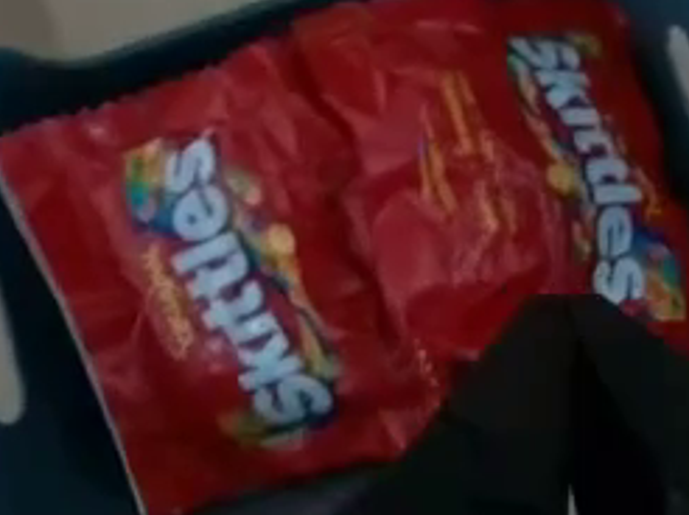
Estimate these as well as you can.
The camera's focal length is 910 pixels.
From the image, the width of the shiny red candy packet located at <172, 186> is estimated at 56 millimetres.
At full length, the shiny red candy packet located at <172, 186> measures close to 79 millimetres.
From the viewpoint of this photo, the shiny red candy packet located at <172, 186> is 167 millimetres away.
